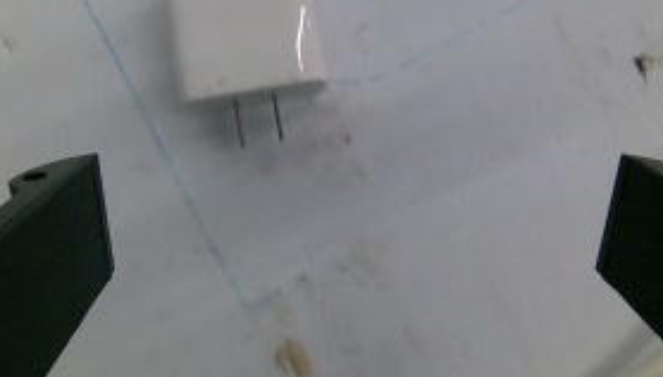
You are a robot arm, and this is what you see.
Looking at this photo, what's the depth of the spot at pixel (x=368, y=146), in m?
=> 0.185m.
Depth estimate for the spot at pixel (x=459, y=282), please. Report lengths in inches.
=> 7.4in.
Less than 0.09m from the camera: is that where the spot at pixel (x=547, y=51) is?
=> Nope.
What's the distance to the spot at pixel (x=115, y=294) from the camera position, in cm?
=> 17.9cm.
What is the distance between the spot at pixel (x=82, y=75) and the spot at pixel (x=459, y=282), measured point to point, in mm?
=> 153mm.
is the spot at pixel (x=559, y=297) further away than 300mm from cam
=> Nope.
